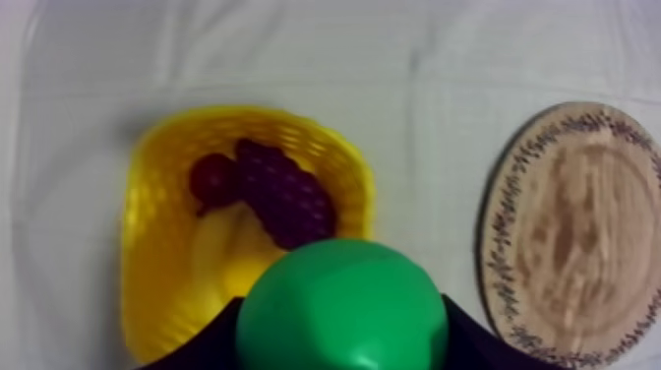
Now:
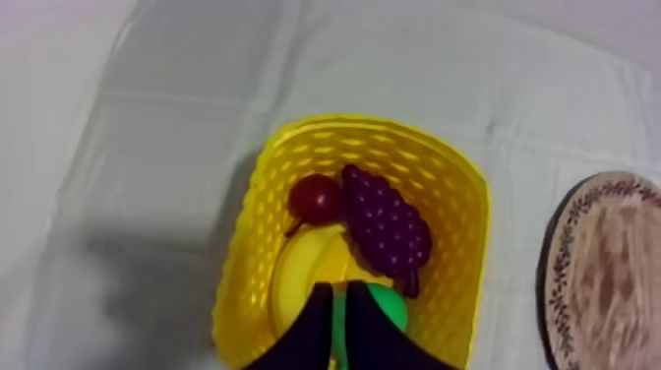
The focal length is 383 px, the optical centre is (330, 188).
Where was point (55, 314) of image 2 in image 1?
[32, 312]
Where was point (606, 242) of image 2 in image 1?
[565, 188]
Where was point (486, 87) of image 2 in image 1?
[415, 4]
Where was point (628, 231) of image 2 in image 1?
[593, 174]
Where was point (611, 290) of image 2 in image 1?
[569, 244]
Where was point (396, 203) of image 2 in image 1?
[289, 177]
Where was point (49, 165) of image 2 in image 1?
out of view
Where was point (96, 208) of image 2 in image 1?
[39, 209]
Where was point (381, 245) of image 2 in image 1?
[282, 223]
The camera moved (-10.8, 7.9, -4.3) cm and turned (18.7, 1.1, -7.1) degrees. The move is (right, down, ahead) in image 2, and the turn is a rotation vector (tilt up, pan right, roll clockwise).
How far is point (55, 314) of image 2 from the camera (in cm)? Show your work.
In image 1: (32, 312)
Lens distortion: too large to triangulate
Estimated depth ≈ 34.9 cm
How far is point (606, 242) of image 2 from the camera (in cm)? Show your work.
In image 1: (565, 188)
Lens distortion: too large to triangulate
Estimated depth ≈ 38.2 cm
